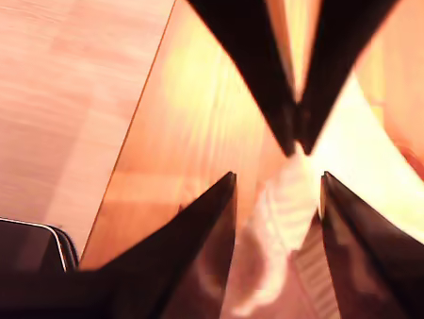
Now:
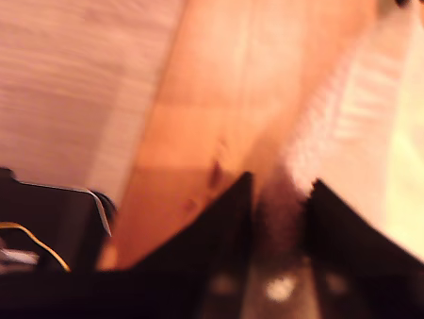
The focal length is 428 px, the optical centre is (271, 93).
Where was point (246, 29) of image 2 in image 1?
[215, 81]
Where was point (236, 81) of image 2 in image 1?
[204, 132]
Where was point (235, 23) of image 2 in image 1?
[205, 75]
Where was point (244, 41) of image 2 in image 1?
[213, 92]
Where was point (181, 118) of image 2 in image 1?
[149, 167]
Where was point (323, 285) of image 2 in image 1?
on the gripper
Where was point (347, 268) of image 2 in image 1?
on the gripper
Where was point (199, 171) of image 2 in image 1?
[164, 220]
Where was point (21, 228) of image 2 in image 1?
out of view
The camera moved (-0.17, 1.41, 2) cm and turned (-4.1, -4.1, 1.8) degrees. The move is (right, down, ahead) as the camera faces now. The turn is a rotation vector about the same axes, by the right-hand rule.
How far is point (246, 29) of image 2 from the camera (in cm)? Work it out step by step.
Match in image 1: (215, 81)
Lens distortion: small
Without the rotation = (215, 81) rotated by (4.1, 4.1, -1.8) degrees = (245, 52)
Disparity in y = 52 - 29 = 23 px
Pixels from centre = 52 - 93 = -41 px
Depth = (focal length · move down - pixels from centre · move ahead) / disparity = (428 · 1.41 - (-41) · 2) / 23 = (603.48 - (-82)) / 23 = 685.48 / 23 = 29.8 cm
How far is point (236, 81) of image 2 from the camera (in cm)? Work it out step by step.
Match in image 1: (204, 132)
Lens distortion: small
Without the rotation = (204, 132) rotated by (4.1, 4.1, -1.8) degrees = (236, 103)
Disparity in y = 103 - 81 = 22 px
Pixels from centre = 103 - 93 = 10 px
Depth = (focal length · move down - pixels from centre · move ahead) / disparity = (428 · 1.41 - 10 · 2) / 22 = (603.48 - 20) / 22 = 583.48 / 22 = 26.5 cm
